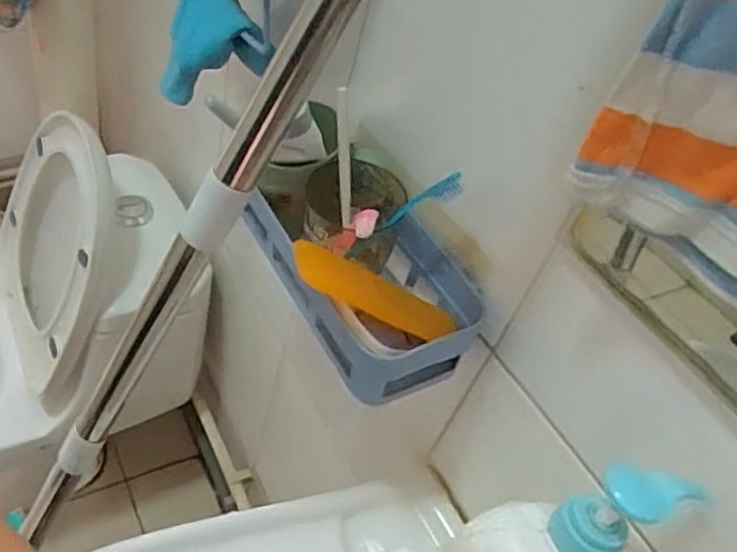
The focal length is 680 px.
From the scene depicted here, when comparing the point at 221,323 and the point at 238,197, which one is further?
the point at 221,323

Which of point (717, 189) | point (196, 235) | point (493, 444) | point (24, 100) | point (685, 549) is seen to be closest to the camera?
point (717, 189)

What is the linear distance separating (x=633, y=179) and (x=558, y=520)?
0.21 metres

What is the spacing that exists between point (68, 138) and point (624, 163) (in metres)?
0.81

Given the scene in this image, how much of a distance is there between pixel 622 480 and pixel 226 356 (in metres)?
0.80

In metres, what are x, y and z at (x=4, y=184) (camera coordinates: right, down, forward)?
(-0.883, -0.220, 1.516)

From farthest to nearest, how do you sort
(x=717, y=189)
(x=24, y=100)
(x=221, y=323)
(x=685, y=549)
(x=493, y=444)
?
(x=24, y=100), (x=221, y=323), (x=493, y=444), (x=685, y=549), (x=717, y=189)

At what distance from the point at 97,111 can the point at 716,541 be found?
134.7cm

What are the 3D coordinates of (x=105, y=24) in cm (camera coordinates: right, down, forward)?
(-50.7, -48.7, 121.6)

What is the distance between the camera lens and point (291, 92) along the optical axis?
0.33 m

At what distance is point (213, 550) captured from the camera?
56.0 cm

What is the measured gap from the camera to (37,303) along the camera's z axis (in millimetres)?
1094

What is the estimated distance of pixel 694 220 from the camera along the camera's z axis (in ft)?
1.17

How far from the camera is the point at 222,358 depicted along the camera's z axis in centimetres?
111.5

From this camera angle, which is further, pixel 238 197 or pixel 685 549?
pixel 685 549

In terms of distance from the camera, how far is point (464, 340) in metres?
0.52

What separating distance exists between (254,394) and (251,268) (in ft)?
0.83

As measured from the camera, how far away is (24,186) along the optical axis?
3.431 ft

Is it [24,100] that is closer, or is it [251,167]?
[251,167]

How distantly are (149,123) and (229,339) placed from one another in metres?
0.63

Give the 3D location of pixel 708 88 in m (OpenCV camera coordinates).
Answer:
(0.138, -0.080, 0.314)

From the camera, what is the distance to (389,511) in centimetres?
63.9

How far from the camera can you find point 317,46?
320mm
